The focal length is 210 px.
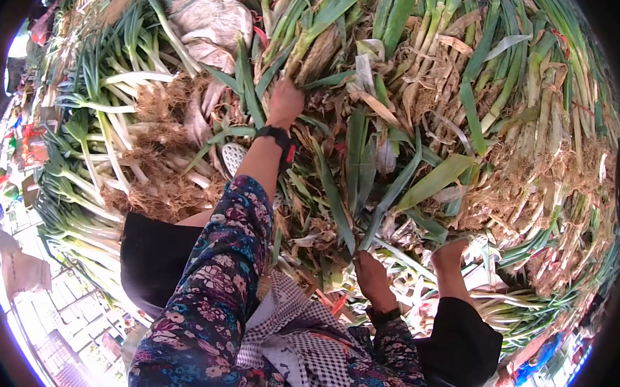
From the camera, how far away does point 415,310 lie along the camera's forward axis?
669mm

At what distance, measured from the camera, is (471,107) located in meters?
0.35

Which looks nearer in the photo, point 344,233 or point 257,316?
point 257,316

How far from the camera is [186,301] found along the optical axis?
16.5 centimetres

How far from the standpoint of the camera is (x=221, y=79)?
0.53 meters

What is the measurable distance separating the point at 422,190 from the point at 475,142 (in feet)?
0.56

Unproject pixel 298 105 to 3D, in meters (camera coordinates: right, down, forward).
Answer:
(-0.023, -0.187, 0.429)

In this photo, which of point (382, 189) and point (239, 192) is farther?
point (382, 189)

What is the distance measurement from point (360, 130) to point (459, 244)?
0.46 metres

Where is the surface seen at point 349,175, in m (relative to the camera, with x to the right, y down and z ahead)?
(0.093, -0.042, 0.498)

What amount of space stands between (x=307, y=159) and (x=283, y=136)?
8.32 inches

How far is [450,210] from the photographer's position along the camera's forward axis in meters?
0.40

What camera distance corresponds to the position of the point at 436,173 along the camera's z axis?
388 millimetres

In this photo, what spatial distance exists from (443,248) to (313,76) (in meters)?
0.61

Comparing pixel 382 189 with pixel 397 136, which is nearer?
pixel 397 136

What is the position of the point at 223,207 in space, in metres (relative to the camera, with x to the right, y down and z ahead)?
(-0.115, 0.019, 0.271)

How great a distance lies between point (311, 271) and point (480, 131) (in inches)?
24.47

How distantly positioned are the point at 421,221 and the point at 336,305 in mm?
403

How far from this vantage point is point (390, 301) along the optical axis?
398mm

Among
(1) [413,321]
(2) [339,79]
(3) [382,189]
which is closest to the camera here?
(2) [339,79]

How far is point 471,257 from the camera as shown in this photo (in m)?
0.55

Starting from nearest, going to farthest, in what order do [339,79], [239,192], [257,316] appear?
[239,192]
[257,316]
[339,79]

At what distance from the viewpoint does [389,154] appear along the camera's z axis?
446 mm
